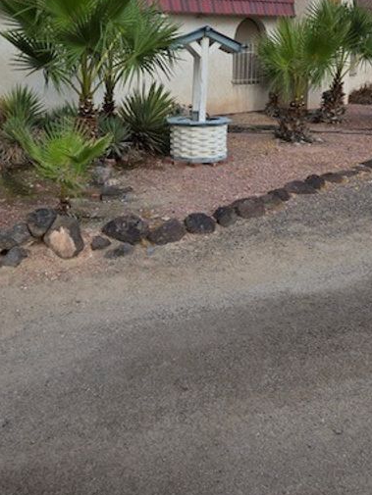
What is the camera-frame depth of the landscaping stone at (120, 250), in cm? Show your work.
Edge pixels: (105, 257), (132, 245)
Actual size across the view ≈ 26.8 cm
Apparent size = √((132 − 105)² + (257 − 245)²) = 30 px
Focal length ≈ 630 px
Depth = focal length × actual size / apparent size = 630 × 26.8 / 30 = 562.8 cm
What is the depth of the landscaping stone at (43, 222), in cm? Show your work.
Edge pixels: (50, 207), (33, 238)
Actual size across the view ≈ 31.8 cm
Apparent size = √((50 − 33)² + (238 − 207)²) = 35 px
Depth = focal length × actual size / apparent size = 630 × 31.8 / 35 = 572.4 cm
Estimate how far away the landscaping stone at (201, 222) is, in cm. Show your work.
Edge pixels: (183, 223), (216, 223)
Actual size across the view ≈ 32.6 cm
Apparent size = 216 − 183 = 33 px
Depth = focal length × actual size / apparent size = 630 × 32.6 / 33 = 622.4 cm
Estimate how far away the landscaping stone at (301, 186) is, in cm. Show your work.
Edge pixels: (286, 188), (312, 187)
Actual size across the view ≈ 33.7 cm
Apparent size = √((312 − 286)² + (188 − 187)²) = 26 px
Depth = focal length × actual size / apparent size = 630 × 33.7 / 26 = 816.6 cm
